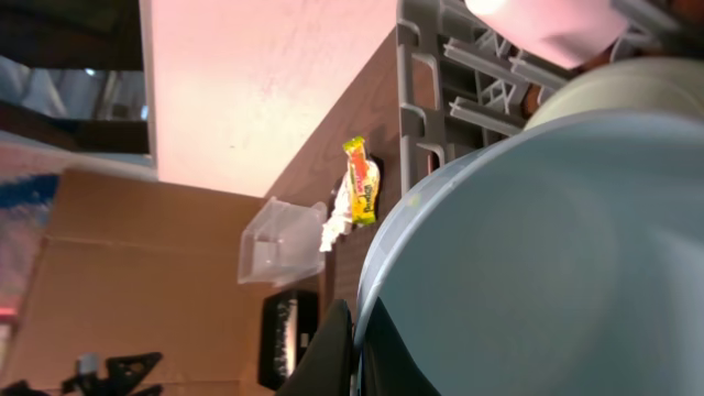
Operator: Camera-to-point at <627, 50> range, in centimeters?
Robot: 22.2
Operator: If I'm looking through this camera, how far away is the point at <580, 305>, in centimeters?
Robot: 13.5
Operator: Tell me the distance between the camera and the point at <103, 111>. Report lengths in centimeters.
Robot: 89.9
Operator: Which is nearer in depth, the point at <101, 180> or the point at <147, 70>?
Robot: point at <147, 70>
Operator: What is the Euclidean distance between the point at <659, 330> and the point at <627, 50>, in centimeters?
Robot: 18.2
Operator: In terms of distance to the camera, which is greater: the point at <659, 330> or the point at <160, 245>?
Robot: point at <160, 245>
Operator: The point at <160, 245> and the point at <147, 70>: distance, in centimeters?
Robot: 62.6
